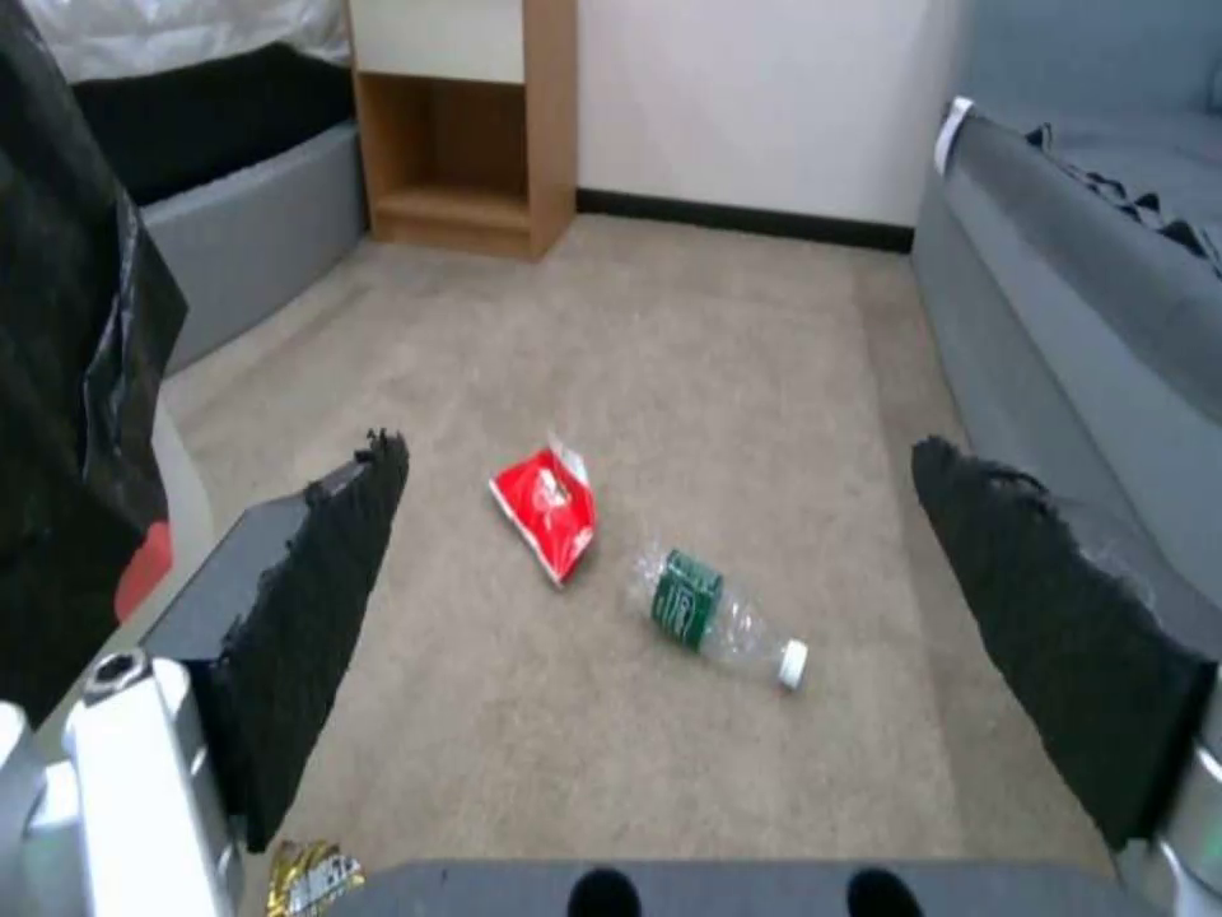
**Which one is deeper in the image, the red snack packet or the green label?**
The red snack packet.

**Measured side to side, is the green label larger than 3 cm? Write 1 for yes and 0 for no.**
1

**What would you say the width of the red snack packet is?**
8.7 cm.

